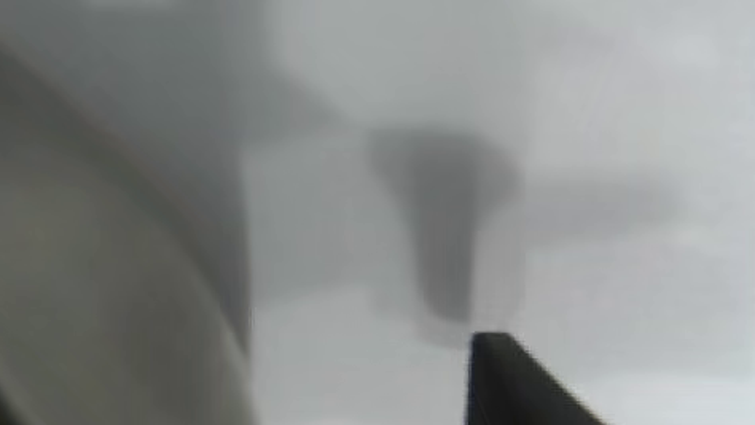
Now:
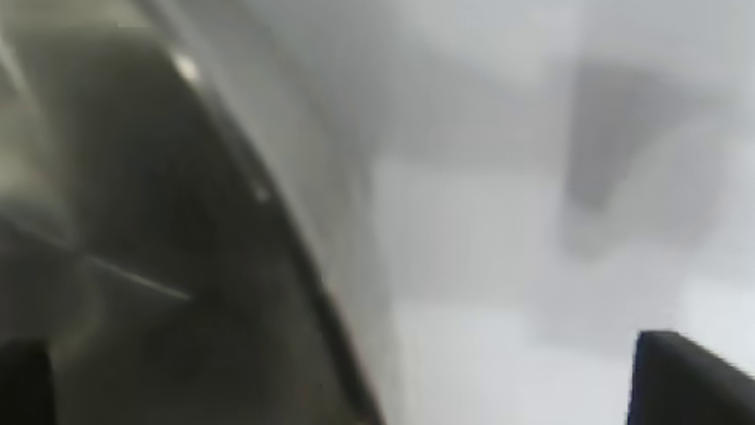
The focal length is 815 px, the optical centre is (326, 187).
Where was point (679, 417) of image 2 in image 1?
on the gripper
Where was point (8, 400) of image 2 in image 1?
on the gripper
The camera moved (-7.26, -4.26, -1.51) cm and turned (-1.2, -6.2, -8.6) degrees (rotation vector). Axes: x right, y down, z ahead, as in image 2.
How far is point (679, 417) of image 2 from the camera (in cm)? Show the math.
Match in image 1: it moves with the camera, so can't triangulate
Depth by eye ≈ 10.7 cm
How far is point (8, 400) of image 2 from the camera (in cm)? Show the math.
Match in image 1: it moves with the camera, so can't triangulate
Depth by eye ≈ 10.6 cm
